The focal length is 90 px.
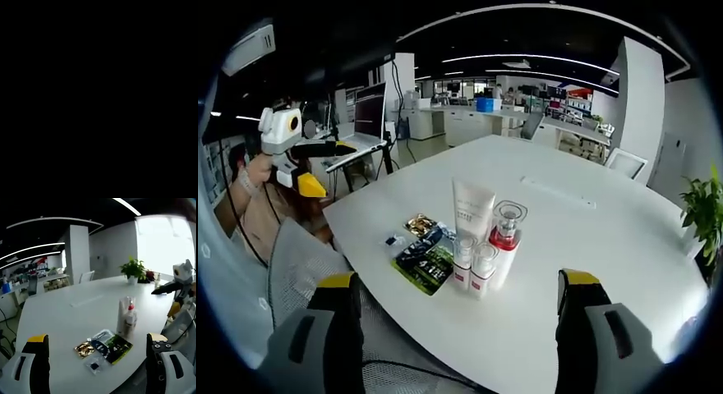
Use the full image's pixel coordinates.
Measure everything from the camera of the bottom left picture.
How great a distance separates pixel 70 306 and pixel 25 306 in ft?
1.707

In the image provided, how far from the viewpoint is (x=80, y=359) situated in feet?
0.792

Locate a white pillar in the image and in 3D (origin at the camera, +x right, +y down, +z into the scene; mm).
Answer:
[78,251], at (-641, -1484, 2542)

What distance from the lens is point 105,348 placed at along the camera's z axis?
0.289 metres

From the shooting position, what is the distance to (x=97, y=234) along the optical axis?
2.894 m

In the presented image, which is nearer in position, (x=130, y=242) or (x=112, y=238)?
(x=130, y=242)

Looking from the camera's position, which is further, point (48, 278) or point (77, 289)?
point (48, 278)

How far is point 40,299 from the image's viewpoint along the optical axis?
30.30 inches

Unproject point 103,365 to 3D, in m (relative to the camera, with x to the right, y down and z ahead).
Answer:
(0.021, 0.231, 0.219)

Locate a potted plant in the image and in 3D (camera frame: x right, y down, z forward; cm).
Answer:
(132,269), at (45.2, -35.0, 103.3)

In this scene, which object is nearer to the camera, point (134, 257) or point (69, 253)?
point (134, 257)

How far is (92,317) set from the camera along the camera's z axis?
48.4cm

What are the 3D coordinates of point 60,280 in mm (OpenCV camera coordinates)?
(-1769, -712, 3763)

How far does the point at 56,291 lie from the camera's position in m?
1.010

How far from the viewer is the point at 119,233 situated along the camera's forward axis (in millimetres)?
2228

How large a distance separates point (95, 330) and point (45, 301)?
61.8 cm

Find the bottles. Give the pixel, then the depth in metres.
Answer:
(126,316), 0.299 metres

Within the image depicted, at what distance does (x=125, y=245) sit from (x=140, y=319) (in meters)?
2.579

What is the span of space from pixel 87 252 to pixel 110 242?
2.928 ft

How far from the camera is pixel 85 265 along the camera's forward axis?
2905 millimetres
